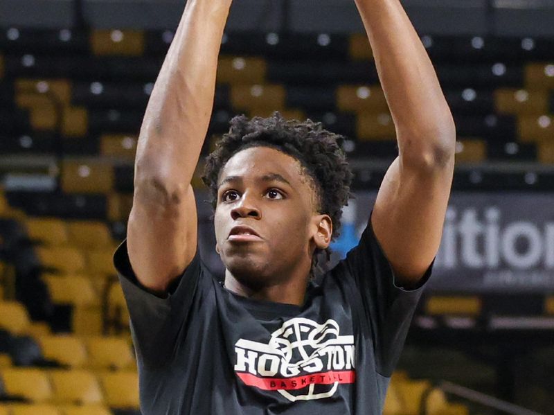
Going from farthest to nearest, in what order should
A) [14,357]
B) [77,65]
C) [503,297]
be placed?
1. [77,65]
2. [503,297]
3. [14,357]

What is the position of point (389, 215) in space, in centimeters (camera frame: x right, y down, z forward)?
(23, 2, 349)

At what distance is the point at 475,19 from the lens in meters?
16.5

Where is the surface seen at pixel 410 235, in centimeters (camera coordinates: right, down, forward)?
(27, 6, 343)

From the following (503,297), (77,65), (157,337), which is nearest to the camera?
(157,337)

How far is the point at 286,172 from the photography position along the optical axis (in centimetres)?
346

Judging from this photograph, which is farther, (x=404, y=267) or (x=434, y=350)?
(x=434, y=350)

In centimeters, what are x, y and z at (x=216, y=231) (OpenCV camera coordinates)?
(-12, 5, 336)

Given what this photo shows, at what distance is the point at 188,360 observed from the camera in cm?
327

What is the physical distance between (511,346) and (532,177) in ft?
4.54

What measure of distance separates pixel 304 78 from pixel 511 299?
157 inches

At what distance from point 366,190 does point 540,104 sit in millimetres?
3474

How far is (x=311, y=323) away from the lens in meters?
3.38

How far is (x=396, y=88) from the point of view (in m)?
3.34

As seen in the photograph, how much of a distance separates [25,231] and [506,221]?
353 cm

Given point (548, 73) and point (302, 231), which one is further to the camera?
point (548, 73)

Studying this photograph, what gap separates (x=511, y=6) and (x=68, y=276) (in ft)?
20.7

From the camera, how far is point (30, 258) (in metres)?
12.2

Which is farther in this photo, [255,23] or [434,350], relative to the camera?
[255,23]

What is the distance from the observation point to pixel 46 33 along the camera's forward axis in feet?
51.5

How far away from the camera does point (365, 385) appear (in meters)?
3.36

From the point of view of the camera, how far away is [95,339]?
36.1 ft

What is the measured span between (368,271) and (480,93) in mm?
12213
